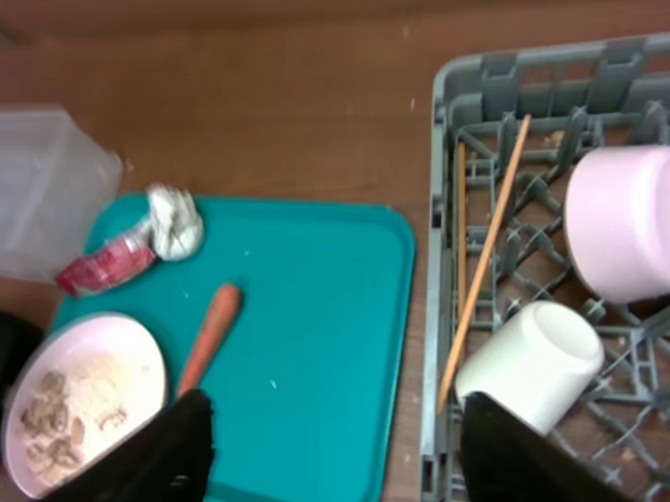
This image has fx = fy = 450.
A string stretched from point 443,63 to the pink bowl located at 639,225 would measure 322mm.
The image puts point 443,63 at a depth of 532mm.
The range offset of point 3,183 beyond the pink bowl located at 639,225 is 385mm.
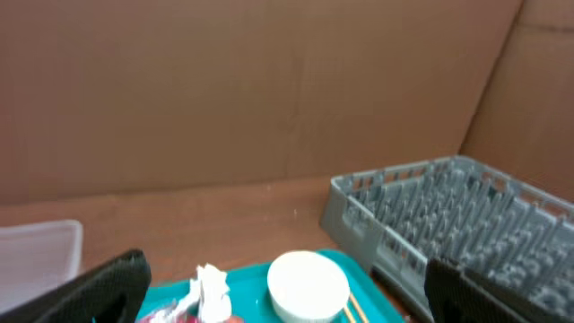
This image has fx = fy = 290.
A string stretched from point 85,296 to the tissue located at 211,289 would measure 351mm.
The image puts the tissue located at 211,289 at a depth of 385mm.
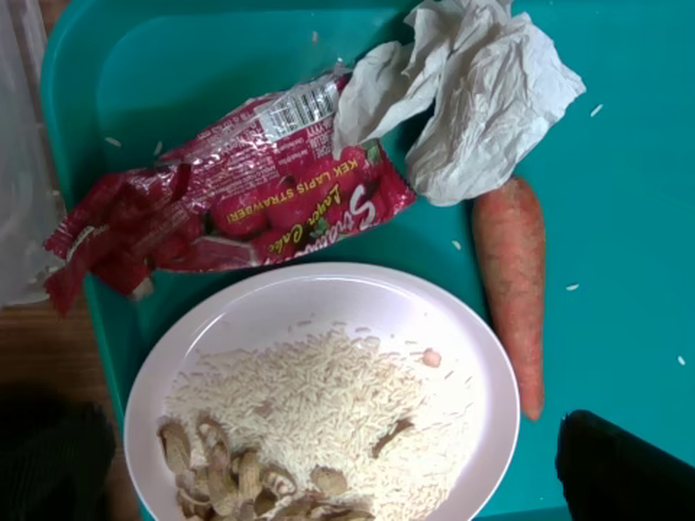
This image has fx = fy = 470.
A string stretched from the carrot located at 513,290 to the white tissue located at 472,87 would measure 94mm.
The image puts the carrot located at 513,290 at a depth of 204mm.
